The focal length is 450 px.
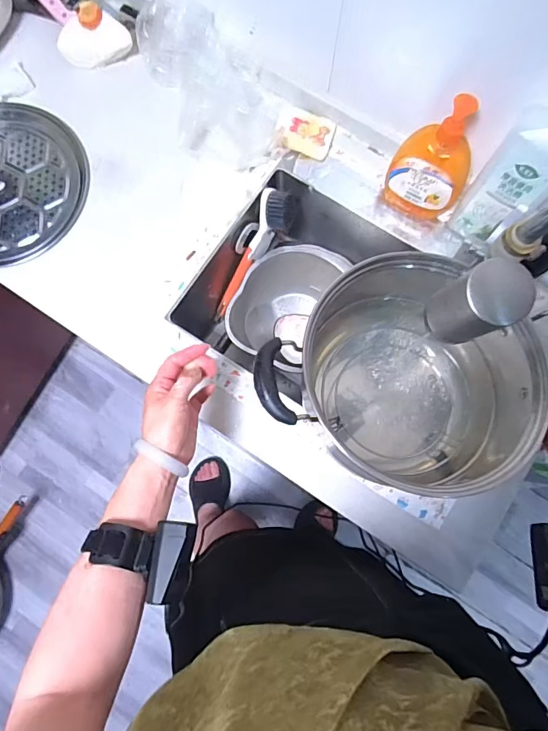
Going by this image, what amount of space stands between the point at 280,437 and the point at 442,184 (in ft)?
1.40

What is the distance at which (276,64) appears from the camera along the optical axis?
71.2 centimetres

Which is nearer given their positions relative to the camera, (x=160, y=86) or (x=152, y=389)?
(x=152, y=389)

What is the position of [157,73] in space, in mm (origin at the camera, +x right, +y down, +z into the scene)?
(-192, -479, 741)

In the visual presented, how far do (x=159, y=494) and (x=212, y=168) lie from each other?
50.5cm

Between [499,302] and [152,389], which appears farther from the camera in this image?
[152,389]

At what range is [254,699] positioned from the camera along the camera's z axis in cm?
27.2

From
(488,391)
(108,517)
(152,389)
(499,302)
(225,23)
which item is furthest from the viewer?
(225,23)

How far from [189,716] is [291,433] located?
1.295ft

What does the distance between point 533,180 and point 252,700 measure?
60.1 cm

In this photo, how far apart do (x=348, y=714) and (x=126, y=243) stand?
66.3cm

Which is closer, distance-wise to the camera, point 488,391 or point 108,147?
point 488,391

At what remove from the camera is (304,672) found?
0.30 metres

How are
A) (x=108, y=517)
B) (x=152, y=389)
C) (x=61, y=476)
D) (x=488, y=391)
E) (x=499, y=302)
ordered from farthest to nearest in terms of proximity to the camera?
(x=61, y=476) → (x=488, y=391) → (x=152, y=389) → (x=108, y=517) → (x=499, y=302)

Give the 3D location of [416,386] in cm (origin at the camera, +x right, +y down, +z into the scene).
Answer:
(20.1, 3.0, 63.7)

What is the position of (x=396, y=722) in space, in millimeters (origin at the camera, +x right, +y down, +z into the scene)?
(72, 211, 267)

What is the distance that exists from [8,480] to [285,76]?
1.29m

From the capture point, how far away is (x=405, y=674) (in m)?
0.33

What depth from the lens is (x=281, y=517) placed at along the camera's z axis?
1.32 m

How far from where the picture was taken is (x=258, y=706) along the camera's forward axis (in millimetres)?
266

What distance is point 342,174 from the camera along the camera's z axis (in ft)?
2.37

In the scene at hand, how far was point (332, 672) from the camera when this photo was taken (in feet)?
0.99

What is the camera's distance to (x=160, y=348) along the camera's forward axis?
67.4 centimetres
